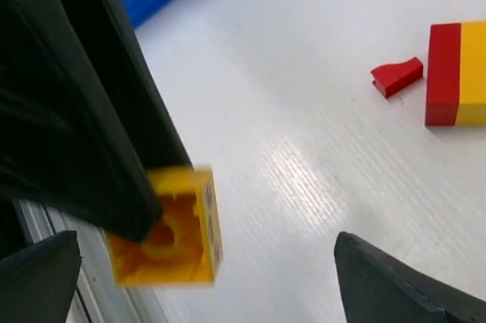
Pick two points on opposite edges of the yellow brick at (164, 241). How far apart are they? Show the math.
Physical size ≈ 3.4 cm
Opposite edges: (163, 169), (166, 284)
Size in pixels = √((166 - 163)² + (284 - 169)²) = 115 px
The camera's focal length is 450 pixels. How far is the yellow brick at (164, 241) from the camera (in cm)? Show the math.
Distance = focal length × physical size / size in pixels = 450 × 3.4 / 115 = 13.3 cm
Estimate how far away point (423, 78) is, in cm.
33.2
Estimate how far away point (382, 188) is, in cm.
31.5
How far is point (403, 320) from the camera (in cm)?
9.4
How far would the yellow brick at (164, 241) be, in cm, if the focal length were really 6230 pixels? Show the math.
Distance = focal length × physical size / size in pixels = 6230 × 3.4 / 115 = 184.2 cm
